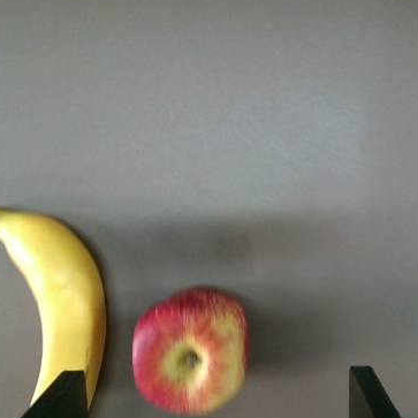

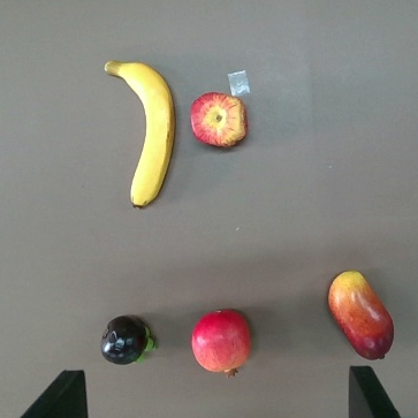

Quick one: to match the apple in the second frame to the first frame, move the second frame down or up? down
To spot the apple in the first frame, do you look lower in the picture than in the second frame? yes
